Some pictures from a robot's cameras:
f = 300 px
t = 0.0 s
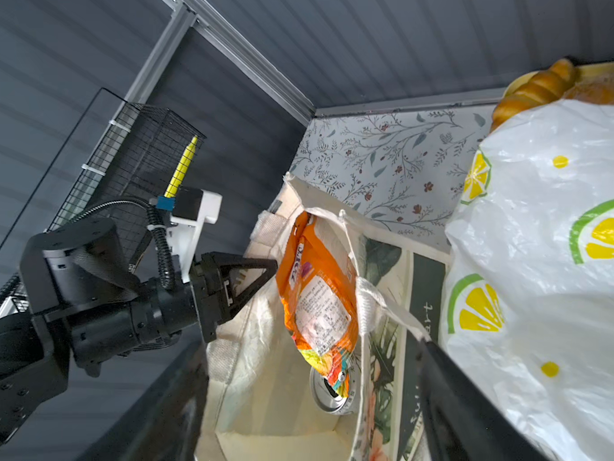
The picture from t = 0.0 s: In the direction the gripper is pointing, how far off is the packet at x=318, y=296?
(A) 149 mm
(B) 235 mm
(A)

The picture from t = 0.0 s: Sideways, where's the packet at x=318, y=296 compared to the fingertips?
right: 6 mm

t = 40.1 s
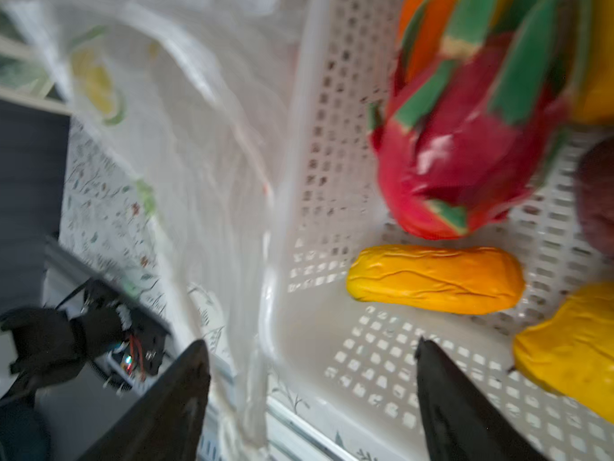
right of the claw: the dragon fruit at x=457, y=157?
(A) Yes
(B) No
(A)

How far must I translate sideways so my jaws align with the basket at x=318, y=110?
right: 5 mm

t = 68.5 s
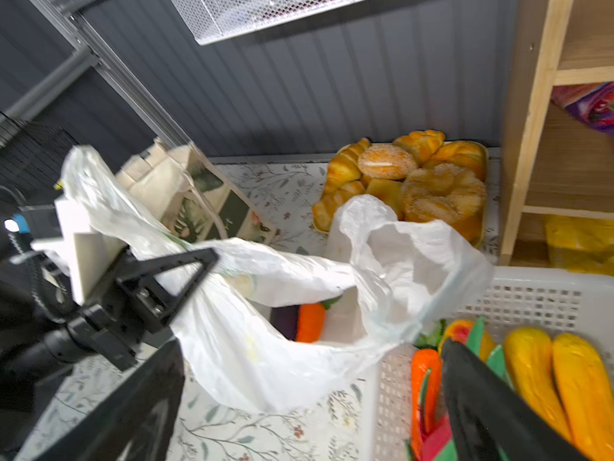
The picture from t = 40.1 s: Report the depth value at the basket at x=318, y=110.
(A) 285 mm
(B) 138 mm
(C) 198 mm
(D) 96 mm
(C)

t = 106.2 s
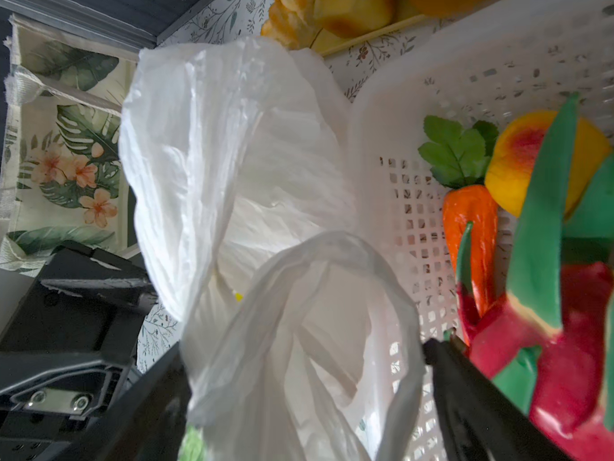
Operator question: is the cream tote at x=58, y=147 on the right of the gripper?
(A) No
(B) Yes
(A)

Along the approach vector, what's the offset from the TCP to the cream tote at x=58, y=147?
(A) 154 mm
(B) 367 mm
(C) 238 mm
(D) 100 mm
(C)

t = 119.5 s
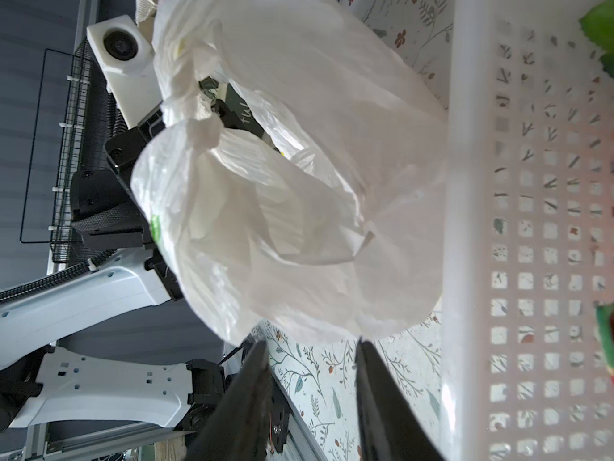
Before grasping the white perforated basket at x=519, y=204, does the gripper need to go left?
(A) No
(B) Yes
(A)

